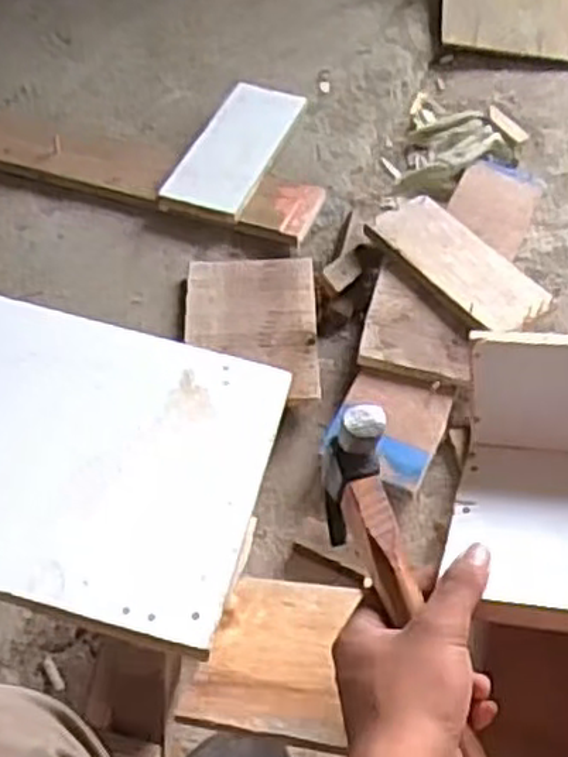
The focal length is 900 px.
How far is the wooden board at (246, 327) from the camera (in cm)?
99.6
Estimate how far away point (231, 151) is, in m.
1.17
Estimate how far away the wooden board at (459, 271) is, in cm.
105.4
